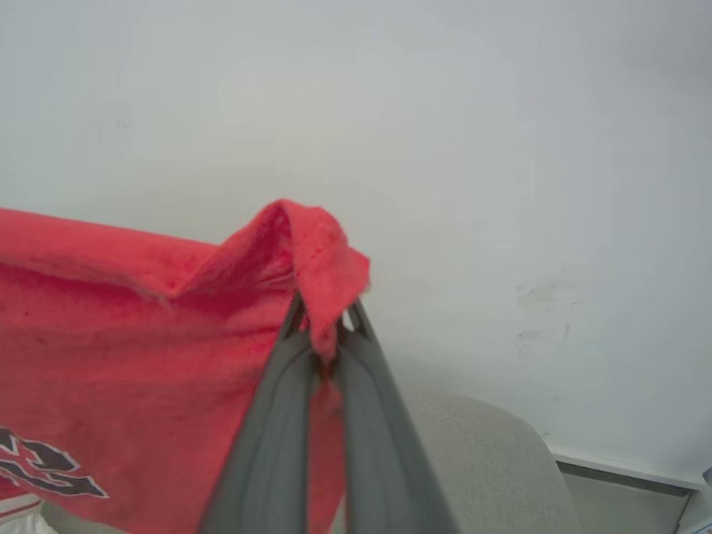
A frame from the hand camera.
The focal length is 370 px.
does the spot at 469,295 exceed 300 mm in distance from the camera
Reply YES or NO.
YES
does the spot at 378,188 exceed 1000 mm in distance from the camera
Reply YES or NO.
NO
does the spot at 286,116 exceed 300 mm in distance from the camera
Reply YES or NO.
YES
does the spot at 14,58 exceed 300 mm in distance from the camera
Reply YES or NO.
YES
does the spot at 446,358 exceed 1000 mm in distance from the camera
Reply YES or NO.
NO
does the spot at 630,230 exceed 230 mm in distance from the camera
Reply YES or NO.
YES
